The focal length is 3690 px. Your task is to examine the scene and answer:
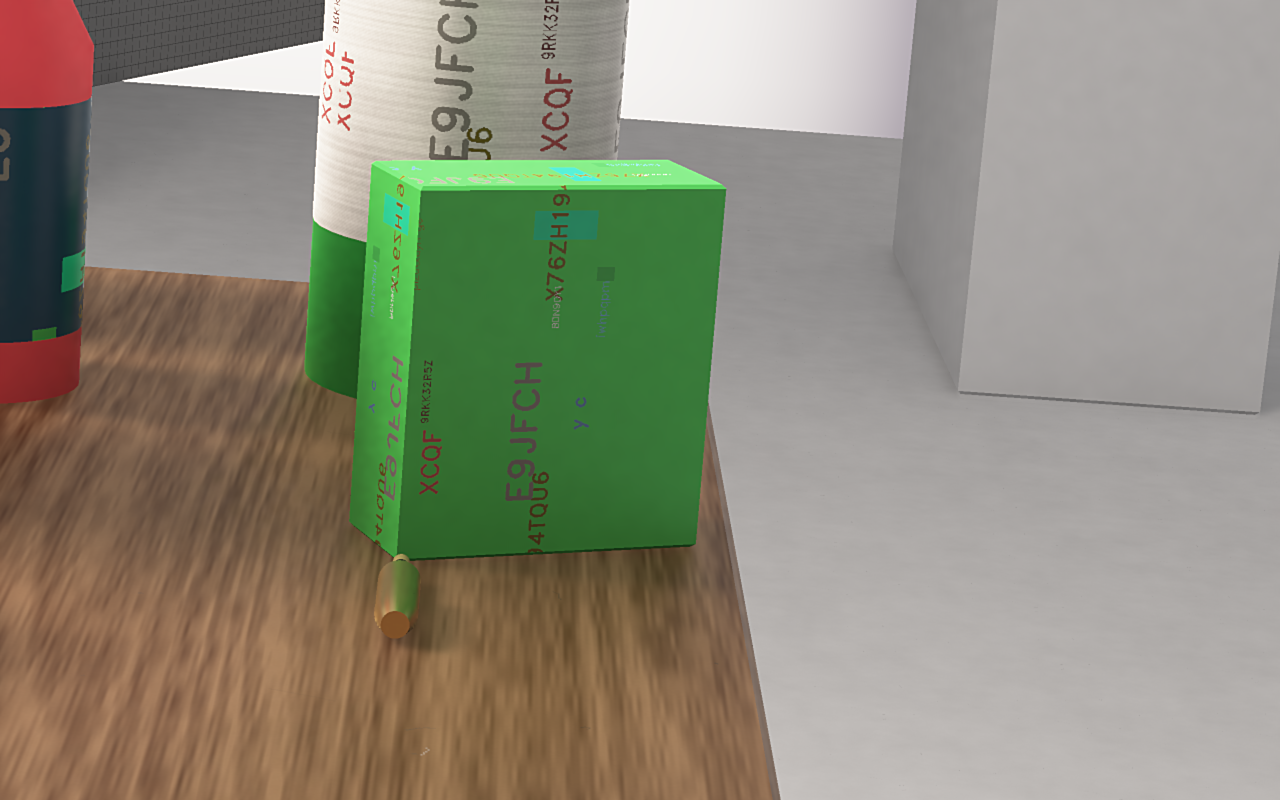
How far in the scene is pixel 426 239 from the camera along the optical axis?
2.524 feet

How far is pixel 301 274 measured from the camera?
13.312ft

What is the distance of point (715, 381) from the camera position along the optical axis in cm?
371.8

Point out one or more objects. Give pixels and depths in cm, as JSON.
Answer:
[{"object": "plug", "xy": [397, 597], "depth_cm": 73.2}]

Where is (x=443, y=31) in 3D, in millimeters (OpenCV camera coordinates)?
(-48, -89, 893)

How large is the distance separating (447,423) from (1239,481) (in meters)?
2.776

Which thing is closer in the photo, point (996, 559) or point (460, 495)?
point (460, 495)

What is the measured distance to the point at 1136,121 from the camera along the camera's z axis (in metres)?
3.683

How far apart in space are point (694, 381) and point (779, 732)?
74.02 inches

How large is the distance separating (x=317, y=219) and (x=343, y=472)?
0.328 ft

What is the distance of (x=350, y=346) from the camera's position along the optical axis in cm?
92.1

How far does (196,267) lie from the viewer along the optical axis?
405.0cm

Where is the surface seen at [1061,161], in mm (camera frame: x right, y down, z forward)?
(421, -238, 3691)

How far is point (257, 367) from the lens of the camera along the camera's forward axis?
946mm

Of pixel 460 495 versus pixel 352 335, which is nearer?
pixel 460 495

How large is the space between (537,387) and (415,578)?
60mm

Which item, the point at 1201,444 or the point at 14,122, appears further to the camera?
the point at 1201,444

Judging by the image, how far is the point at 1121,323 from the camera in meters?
3.733
